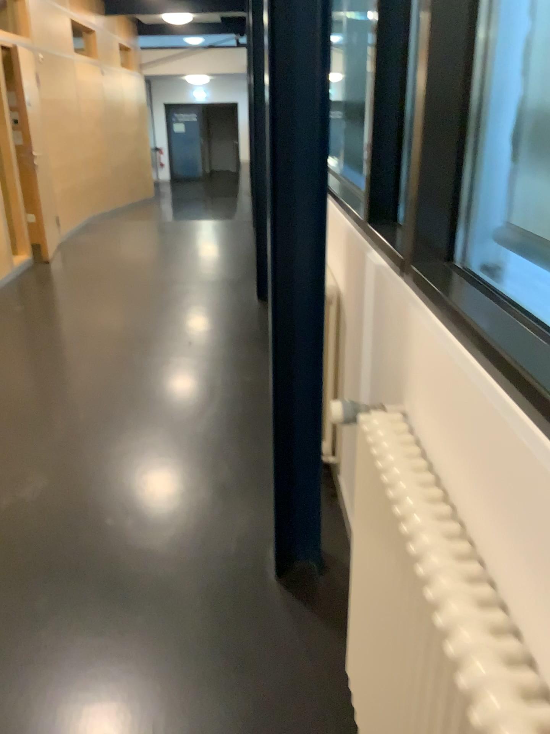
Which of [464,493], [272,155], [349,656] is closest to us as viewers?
[464,493]

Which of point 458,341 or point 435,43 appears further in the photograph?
point 435,43

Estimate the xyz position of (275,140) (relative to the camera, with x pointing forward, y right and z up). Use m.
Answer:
(1.61, 0.00, 0.57)

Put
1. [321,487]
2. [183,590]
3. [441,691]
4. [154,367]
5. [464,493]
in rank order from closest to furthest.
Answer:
1. [441,691]
2. [464,493]
3. [183,590]
4. [321,487]
5. [154,367]

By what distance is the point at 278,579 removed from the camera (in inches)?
81.0

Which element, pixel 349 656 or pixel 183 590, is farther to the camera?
pixel 183 590

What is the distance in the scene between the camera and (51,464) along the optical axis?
9.00 ft

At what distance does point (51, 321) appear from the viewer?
4613 millimetres

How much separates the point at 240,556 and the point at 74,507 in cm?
74

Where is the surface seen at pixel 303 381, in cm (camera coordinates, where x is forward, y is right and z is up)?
(180, 9, -7)

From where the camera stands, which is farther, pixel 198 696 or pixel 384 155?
pixel 384 155

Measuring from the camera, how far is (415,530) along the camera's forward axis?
3.09 feet

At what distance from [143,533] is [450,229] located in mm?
1587

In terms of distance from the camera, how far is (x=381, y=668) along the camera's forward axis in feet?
3.78

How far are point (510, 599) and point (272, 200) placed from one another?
119 centimetres

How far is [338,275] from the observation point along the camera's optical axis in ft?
5.88

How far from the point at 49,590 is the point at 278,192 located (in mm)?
1476

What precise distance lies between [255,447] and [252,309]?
1.98m

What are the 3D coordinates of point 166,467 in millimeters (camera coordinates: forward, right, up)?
(2709, -475, -478)

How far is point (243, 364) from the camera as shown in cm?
376

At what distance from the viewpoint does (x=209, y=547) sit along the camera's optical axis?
220 centimetres

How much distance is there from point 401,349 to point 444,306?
31cm

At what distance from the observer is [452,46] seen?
1211 millimetres
